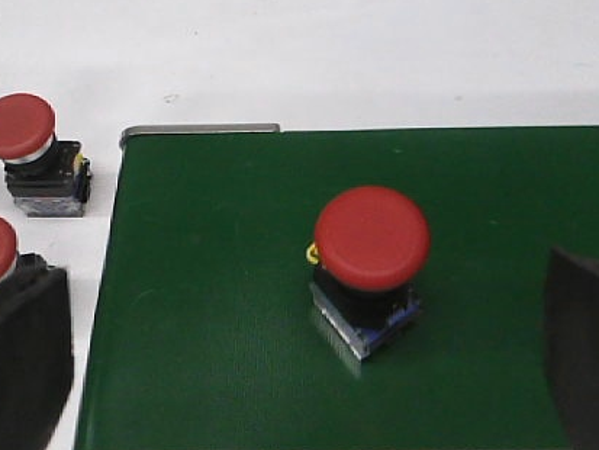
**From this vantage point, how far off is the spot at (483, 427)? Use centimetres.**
roughly 28 cm

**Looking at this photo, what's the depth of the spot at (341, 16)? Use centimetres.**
roughly 47 cm

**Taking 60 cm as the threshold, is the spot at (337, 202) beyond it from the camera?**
no

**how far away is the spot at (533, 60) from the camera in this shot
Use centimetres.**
roughly 44 cm

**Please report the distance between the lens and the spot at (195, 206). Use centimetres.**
roughly 33 cm

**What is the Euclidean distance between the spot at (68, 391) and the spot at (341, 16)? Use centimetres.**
roughly 40 cm

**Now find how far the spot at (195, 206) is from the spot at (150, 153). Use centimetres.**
roughly 4 cm

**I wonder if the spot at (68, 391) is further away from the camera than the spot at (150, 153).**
no

